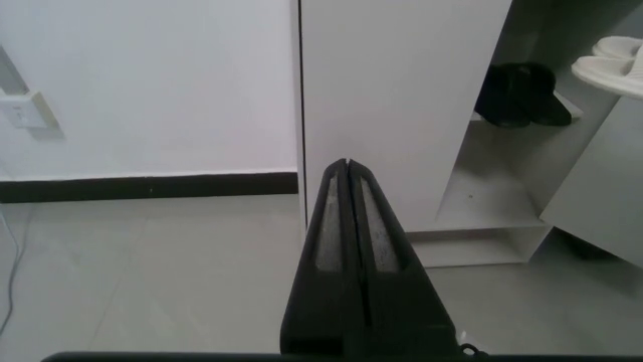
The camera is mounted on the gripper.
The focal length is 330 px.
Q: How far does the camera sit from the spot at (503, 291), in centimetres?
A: 73.1 cm
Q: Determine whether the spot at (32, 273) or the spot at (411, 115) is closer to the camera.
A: the spot at (411, 115)
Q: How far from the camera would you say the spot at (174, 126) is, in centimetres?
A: 77.9 cm
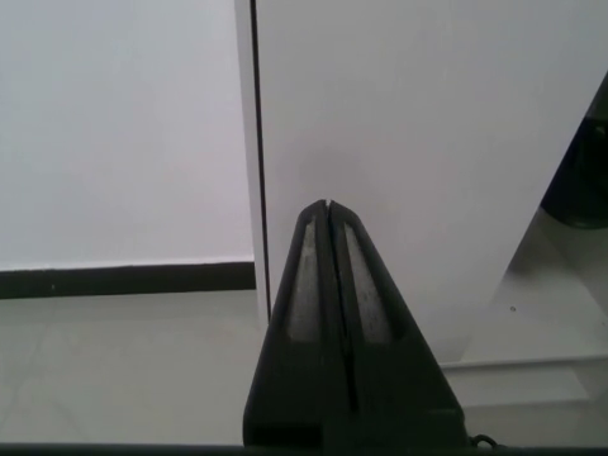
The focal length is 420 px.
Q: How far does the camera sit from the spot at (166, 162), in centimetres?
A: 62.9 cm
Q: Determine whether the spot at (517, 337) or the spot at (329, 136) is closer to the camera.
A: the spot at (329, 136)
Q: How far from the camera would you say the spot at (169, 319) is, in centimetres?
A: 75.9 cm
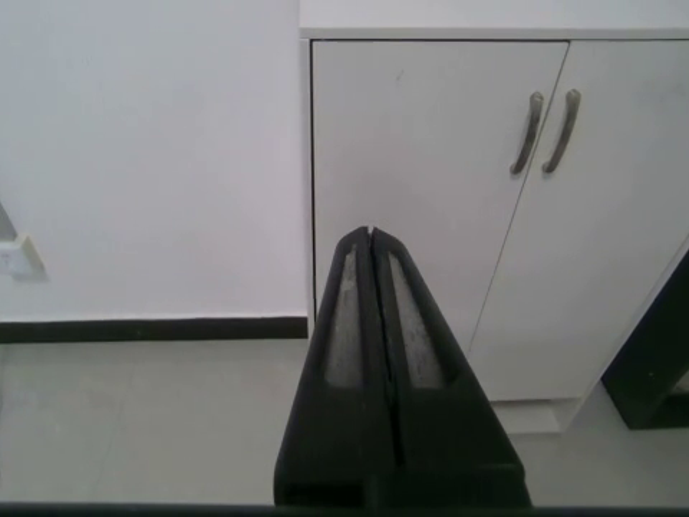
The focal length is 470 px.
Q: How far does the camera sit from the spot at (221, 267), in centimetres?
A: 99.4 cm
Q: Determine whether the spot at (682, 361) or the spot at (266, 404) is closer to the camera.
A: the spot at (682, 361)
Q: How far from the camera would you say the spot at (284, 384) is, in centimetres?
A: 105.6 cm
